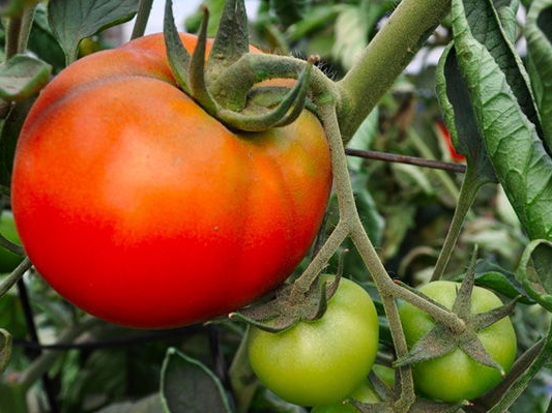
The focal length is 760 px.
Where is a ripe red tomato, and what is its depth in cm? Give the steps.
Pixel: (161, 193)
Edges: (18, 149), (310, 239)
Size in pixels = √((310 - 18)² + (239 - 149)²) = 306 px
Real size ≈ 8.8 cm
Distance = focal length × real size / size in pixels = 760 × 8.8 / 306 = 21.9 cm
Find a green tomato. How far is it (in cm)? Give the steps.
Pixel: (458, 362)
Edges: (441, 281), (471, 397)
Size in pixels = √((471 - 441)² + (397 - 281)²) = 120 px
Real size ≈ 4.0 cm
Distance = focal length × real size / size in pixels = 760 × 4.0 / 120 = 25.3 cm
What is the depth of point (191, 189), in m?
0.211
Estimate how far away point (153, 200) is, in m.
0.207
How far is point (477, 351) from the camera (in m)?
0.244
